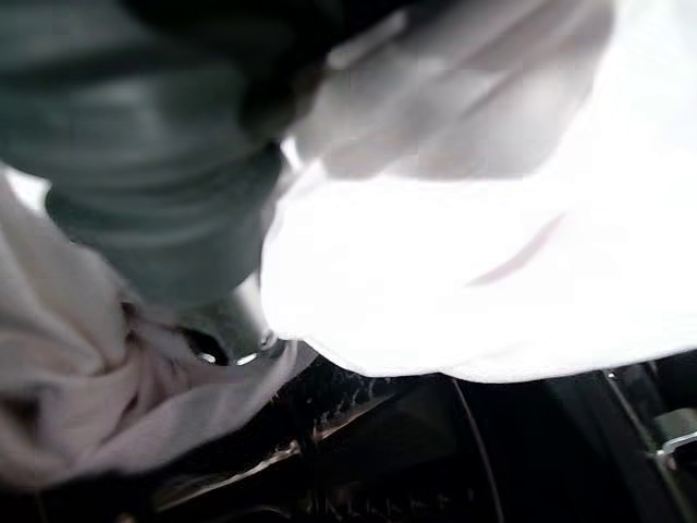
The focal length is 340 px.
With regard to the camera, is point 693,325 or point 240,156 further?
point 693,325

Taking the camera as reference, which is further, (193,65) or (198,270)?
(198,270)

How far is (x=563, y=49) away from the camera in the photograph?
80mm

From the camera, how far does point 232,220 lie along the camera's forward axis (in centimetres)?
7.5

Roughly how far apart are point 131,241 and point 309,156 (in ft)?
0.140

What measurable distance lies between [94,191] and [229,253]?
2.9cm

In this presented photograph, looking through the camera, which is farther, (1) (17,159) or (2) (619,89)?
(2) (619,89)

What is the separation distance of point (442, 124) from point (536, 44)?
23mm

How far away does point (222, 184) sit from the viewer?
0.067 m

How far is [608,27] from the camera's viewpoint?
0.264 feet

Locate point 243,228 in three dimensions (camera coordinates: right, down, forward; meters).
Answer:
(-0.020, -0.011, 0.078)

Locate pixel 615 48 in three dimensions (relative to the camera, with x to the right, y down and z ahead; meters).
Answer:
(0.069, -0.056, 0.083)

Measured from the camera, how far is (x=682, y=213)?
0.272 feet

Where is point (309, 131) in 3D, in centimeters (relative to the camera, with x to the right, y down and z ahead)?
(-0.5, -3.0, 6.9)

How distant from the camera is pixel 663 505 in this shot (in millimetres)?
145

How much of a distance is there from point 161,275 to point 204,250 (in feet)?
0.048

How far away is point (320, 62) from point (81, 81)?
0.038 meters

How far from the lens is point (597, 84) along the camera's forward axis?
3.21 inches

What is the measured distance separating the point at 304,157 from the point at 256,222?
18mm

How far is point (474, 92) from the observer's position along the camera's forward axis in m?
0.070

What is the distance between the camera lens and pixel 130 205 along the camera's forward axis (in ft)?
0.221
